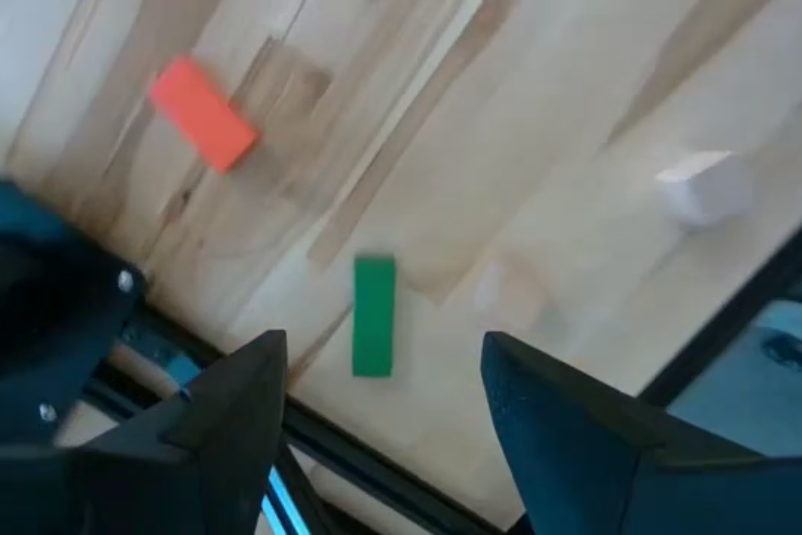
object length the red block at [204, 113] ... 6.5 centimetres
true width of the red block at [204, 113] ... 3.3 centimetres
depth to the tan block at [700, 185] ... 25.4 centimetres
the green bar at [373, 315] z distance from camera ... 29.8 centimetres
